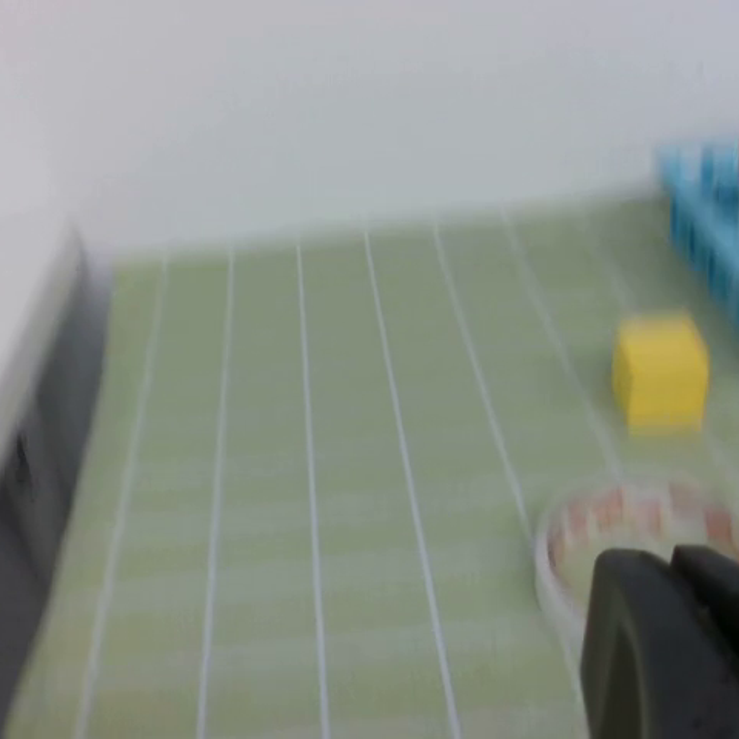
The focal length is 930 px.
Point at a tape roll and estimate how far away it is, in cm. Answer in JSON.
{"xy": [645, 533], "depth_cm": 42.5}
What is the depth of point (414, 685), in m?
0.37
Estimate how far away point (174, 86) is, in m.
0.65
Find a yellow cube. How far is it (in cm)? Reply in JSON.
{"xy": [658, 370], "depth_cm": 46.5}
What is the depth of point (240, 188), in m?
0.69
